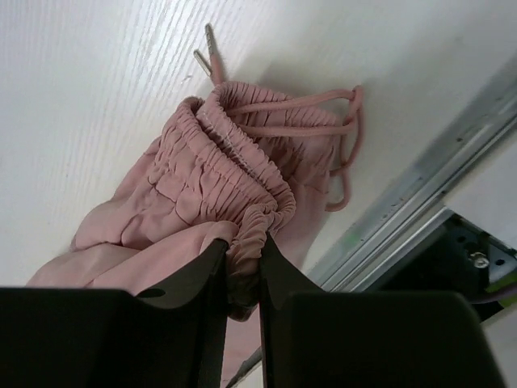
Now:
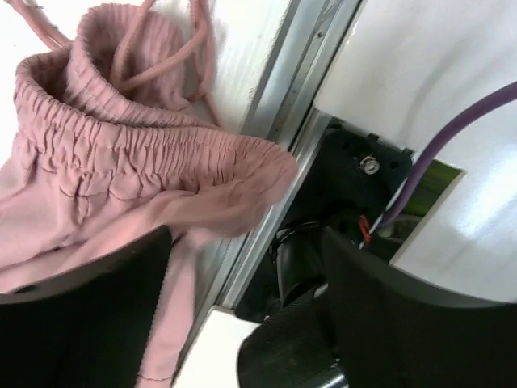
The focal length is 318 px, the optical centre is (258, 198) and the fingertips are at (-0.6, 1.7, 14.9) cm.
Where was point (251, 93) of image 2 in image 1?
[391, 181]
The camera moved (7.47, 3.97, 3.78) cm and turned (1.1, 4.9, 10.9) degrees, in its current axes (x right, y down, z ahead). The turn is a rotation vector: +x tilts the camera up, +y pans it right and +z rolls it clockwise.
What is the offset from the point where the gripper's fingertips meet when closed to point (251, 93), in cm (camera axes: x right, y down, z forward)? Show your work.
In image 1: (391, 181)
Lens distortion: small
Corrected for the turn = (391, 181) rotated by (-1.1, -4.9, -10.9) degrees = (355, 166)
Disparity in x = 355 - 251 = 104 px
Pixels from centre = 355 - 258 = 97 px
Depth = (focal length × move right - pixels from centre × move ahead) / disparity = (318 × 7.47 - 97 × 3.78) / 104 = (2375.46 - 366.66) / 104 = 2008.8 / 104 = 19.3 cm
Right of the camera = (x - centre x) × depth / focal length = (251 - 258) × 19.3 / 318 = -0.4 cm
Down from the camera = (y - centre y) × depth / focal length = (93 - 198) × 19.3 / 318 = -6.4 cm
Offset = (right, down, depth) - fingertips = (-0.4, -6.4, 19.3) - (-0.6, 1.7, 14.9) = (0.2, -8.1, 4.4) cm
If I closed now, would that point be between the fingertips? no
